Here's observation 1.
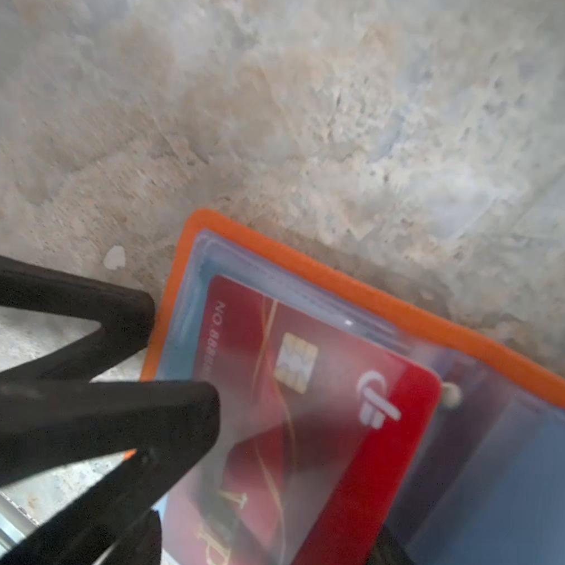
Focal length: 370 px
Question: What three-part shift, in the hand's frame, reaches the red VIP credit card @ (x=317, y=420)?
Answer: right by 15 mm, up by 33 mm, forward by 1 mm

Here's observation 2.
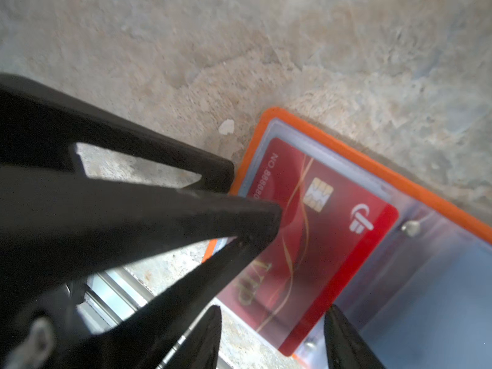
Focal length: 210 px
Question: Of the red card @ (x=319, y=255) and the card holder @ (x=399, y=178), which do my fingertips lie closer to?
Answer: the red card

